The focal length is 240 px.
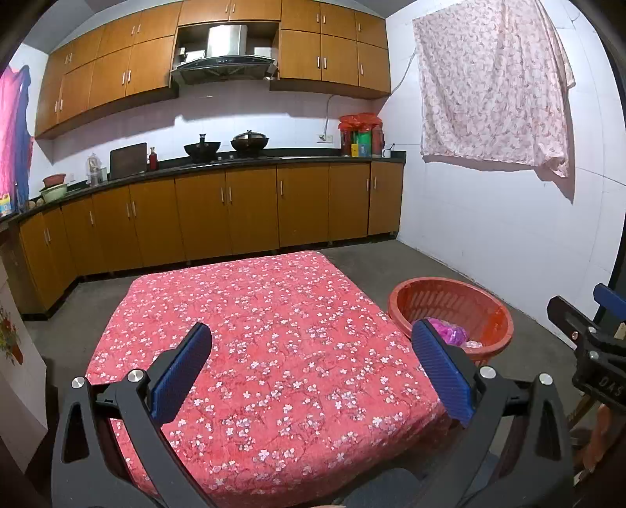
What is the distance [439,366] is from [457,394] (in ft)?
0.058

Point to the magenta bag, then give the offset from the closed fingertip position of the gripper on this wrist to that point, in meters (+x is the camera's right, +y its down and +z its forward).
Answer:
(448,332), offset (0.287, 0.131, 0.300)

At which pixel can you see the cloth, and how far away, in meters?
(274,332), 0.376 meters

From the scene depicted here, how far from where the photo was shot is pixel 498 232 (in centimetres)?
120.5

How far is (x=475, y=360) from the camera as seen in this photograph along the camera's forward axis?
0.956 ft

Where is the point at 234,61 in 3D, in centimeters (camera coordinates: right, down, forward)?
(-59.8, -148.2, 134.5)

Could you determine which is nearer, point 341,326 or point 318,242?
point 341,326

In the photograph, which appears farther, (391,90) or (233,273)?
(391,90)

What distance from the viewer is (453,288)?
52.2 centimetres

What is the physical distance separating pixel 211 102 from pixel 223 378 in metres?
2.289

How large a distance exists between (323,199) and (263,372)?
1696 mm

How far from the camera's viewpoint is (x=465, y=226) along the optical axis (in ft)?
4.823

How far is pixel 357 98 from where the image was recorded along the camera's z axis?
217.0cm

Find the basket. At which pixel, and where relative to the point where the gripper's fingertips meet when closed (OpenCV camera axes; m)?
[450,289], offset (0.344, 0.054, 0.395)

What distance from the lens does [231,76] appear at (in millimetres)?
1616

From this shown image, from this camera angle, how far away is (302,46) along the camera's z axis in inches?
58.77

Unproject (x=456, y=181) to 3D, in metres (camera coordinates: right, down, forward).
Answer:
(1.047, -0.526, 1.479)

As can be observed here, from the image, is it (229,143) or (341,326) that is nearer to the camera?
(341,326)

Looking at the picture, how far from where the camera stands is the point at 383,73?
1.789 m

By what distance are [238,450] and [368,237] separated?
7.259 feet
